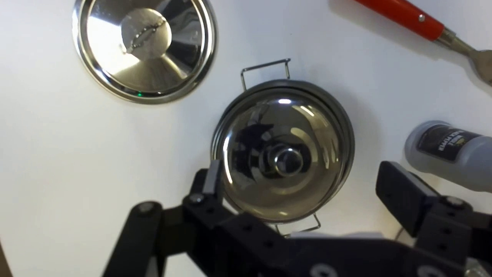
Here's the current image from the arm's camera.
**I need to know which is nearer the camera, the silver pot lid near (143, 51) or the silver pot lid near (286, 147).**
the silver pot lid near (286, 147)

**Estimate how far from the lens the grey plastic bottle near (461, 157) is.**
around 18.4 cm

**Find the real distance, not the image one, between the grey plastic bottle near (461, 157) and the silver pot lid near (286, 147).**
around 11.5 cm

